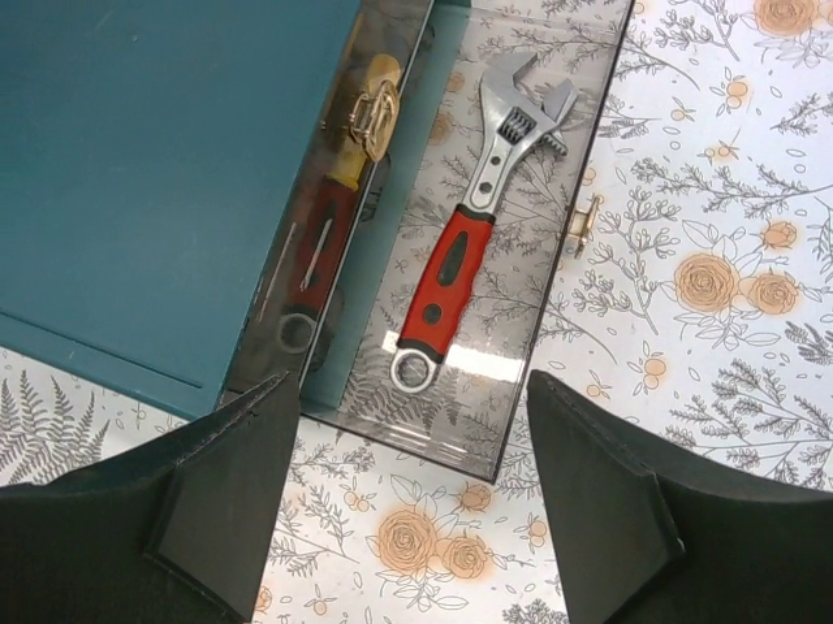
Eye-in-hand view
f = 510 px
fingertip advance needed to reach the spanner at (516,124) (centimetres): 25.3
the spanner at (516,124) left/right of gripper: right
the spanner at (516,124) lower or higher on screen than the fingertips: higher
